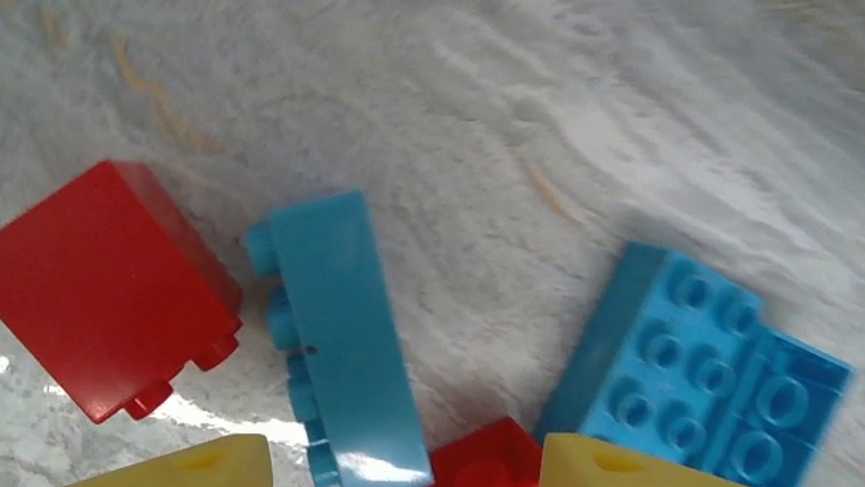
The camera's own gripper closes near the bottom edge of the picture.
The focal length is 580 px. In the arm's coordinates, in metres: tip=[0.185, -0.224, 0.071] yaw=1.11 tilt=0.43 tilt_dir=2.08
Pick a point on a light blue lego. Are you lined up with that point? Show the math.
Light blue lego: at (328, 314)
Spot straight below the gripper: (374, 409)
Offset right in the image ≈ -0.009 m
Offset up in the image ≈ 0.020 m
Image right, in the arm's axes = (cos(yaw), sin(yaw)) = (cos(1.11), sin(1.11)) = (0.445, 0.896)
Image up, in the arm's axes = (-sin(yaw), cos(yaw)) = (-0.896, 0.445)
Move = offset right × image right + offset up × image up = -0.009 × (0.445, 0.896) + 0.020 × (-0.896, 0.445) = (-0.022, 0.001) m
Goal = tip + move = (0.185, -0.224) + (-0.022, 0.001) = (0.163, -0.223) m
Length of the move = √((-0.022)² + 0.001²) = 0.022 m
Lined up (within 0.02 m)? 0.022 ≥ 0.02, so no
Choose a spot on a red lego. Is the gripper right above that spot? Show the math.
Red lego: at (101, 276)
Spot straight below the gripper: (374, 409)
Offset right in the image ≈ -0.050 m
Offset up in the image ≈ 0.029 m
Image right, in the arm's axes = (cos(yaw), sin(yaw)) = (cos(1.11), sin(1.11)) = (0.445, 0.896)
Image up, in the arm's axes = (-sin(yaw), cos(yaw)) = (-0.896, 0.445)
Move = offset right × image right + offset up × image up = -0.050 × (0.445, 0.896) + 0.029 × (-0.896, 0.445) = (-0.048, -0.032) m
Goal = tip + move = (0.185, -0.224) + (-0.048, -0.032) = (0.137, -0.256) m
Length of the move = √((-0.048)² + (-0.032)²) = 0.058 m
Lined up (within 0.02 m)? 0.058 ≥ 0.02, so no
